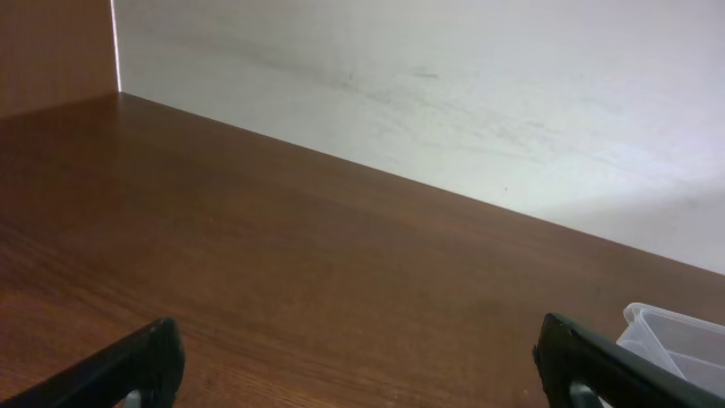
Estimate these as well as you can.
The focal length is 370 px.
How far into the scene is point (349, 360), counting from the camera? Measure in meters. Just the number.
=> 0.293
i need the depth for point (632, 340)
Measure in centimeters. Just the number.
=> 25.9
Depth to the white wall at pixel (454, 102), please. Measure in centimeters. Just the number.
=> 56.4
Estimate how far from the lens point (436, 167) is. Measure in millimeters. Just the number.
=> 614
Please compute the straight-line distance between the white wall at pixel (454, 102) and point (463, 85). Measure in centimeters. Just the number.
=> 2.8
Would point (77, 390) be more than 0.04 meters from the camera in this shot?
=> yes
